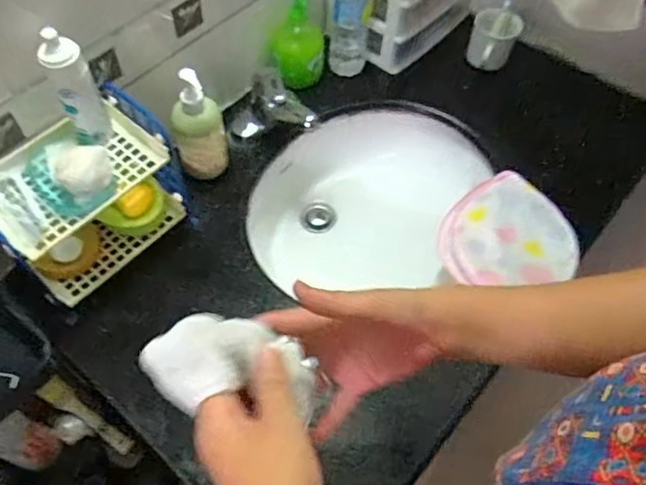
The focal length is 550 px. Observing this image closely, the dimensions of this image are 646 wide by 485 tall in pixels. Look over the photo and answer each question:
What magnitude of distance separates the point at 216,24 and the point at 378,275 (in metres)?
0.520

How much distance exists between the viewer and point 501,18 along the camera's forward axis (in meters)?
0.989

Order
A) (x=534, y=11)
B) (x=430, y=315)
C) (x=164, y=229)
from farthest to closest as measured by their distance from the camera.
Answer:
(x=534, y=11), (x=164, y=229), (x=430, y=315)

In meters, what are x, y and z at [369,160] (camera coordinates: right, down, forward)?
(0.084, -0.153, 1.044)

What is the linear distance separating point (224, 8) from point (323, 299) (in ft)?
2.143

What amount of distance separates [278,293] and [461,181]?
454 mm

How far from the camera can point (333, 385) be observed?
0.460 meters

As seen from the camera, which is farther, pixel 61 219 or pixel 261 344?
pixel 61 219

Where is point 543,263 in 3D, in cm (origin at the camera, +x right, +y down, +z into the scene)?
(30.3, 3.0, 78.5)

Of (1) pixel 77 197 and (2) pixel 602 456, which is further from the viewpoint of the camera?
(1) pixel 77 197

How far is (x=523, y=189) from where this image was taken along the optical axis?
0.818 m

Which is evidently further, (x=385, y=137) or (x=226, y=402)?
(x=385, y=137)

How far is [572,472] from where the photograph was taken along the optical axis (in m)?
0.294

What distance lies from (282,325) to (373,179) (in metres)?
0.658

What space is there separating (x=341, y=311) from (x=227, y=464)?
137 millimetres

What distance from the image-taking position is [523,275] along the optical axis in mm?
783

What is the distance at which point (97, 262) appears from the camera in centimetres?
75.5

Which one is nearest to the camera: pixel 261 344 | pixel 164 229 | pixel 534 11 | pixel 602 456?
pixel 602 456

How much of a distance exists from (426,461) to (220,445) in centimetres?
43.6

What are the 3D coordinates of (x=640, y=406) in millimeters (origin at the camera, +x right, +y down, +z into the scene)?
(160, 83, 290)

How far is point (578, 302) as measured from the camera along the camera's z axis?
0.438 metres

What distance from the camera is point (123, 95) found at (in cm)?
68.6

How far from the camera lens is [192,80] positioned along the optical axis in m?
0.745
